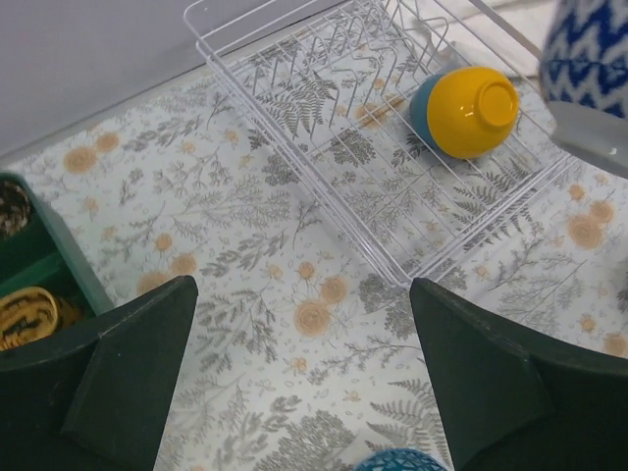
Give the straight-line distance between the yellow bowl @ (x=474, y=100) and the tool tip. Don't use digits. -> Thirty-eight centimetres.
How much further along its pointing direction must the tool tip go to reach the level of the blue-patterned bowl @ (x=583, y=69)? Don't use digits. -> Nine centimetres.
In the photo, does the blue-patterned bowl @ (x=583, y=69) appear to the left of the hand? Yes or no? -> No.
